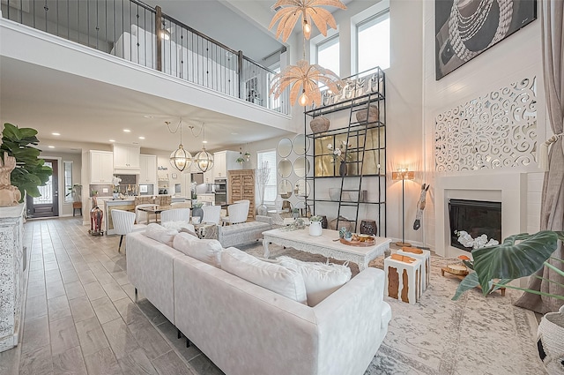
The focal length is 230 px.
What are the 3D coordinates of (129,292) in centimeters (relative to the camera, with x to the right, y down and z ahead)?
(-177, 122, 268)

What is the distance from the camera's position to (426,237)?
4.38 m

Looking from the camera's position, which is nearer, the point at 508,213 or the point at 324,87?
the point at 508,213

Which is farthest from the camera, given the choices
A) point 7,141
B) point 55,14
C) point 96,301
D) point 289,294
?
point 55,14

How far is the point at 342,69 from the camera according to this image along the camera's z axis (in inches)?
222

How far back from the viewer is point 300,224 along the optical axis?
3.88 m

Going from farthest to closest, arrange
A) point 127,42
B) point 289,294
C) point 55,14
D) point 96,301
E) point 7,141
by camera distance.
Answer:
1. point 55,14
2. point 127,42
3. point 96,301
4. point 7,141
5. point 289,294

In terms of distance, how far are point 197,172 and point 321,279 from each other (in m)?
8.70

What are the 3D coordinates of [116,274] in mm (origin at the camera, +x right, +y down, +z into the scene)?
(-2295, 1212, 3197)

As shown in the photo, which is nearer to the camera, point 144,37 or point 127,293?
point 127,293

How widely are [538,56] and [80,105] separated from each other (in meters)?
6.46

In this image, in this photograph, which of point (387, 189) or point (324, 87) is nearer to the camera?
point (387, 189)

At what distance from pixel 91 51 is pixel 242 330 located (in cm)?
391

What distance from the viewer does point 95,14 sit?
5.80 m

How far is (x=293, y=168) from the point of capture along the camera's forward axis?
6660mm

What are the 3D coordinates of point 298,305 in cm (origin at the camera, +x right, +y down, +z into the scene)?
(8, 56, 108)

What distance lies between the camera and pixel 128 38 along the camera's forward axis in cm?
434

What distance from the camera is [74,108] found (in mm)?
4172

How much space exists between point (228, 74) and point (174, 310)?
5.68 m

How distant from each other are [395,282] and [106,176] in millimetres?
8403

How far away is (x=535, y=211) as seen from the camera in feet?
8.52

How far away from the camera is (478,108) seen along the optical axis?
10.8 feet

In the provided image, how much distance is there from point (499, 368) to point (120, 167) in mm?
9123
